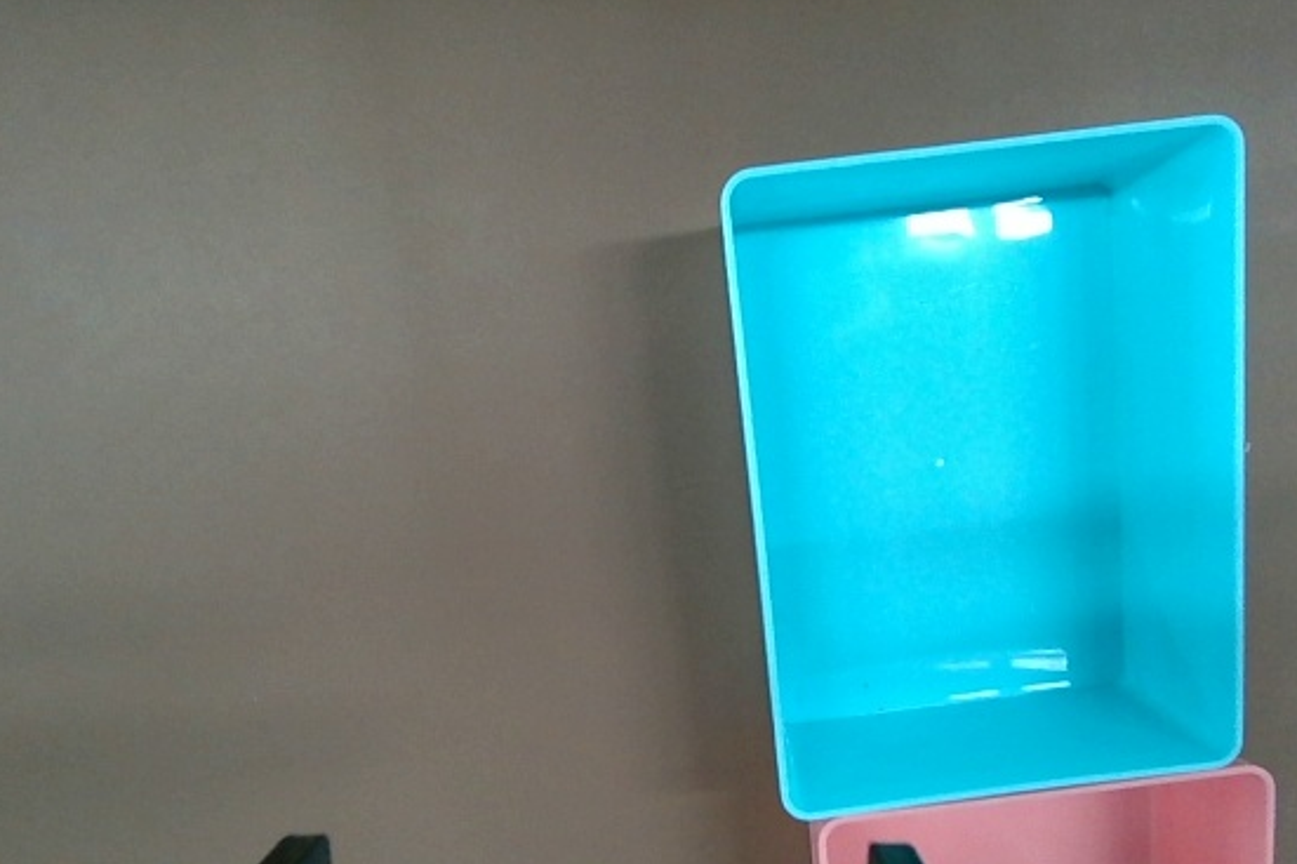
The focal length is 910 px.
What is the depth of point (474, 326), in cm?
51.6
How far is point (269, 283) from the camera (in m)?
0.508
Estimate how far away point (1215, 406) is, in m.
0.451
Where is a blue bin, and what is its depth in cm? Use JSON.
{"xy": [987, 333], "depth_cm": 52.5}
